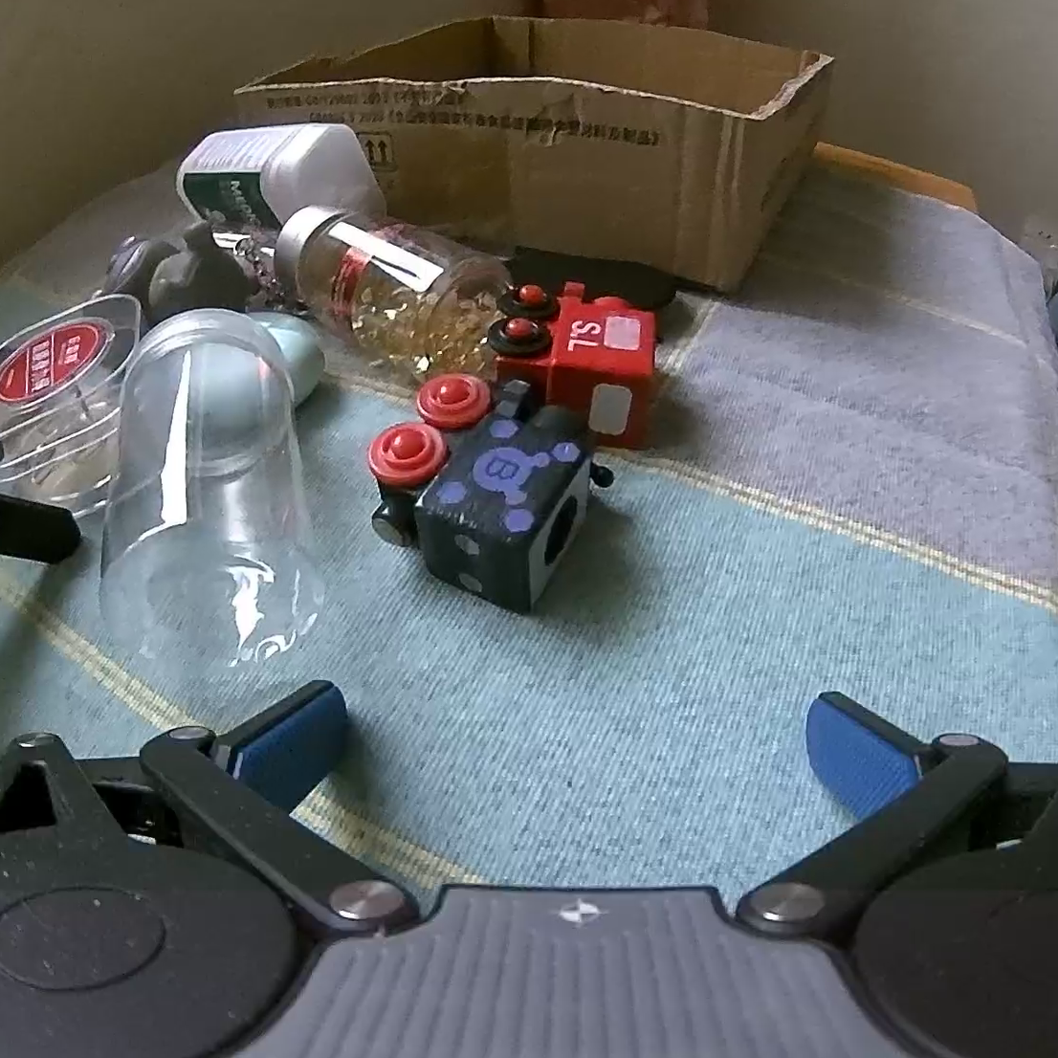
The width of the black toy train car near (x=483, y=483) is 5.0 cm.
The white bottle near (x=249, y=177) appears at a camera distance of 24.1 cm.
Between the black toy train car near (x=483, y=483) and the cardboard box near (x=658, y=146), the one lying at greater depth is the cardboard box.
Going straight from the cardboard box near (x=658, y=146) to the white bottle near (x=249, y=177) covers 16.1 cm.
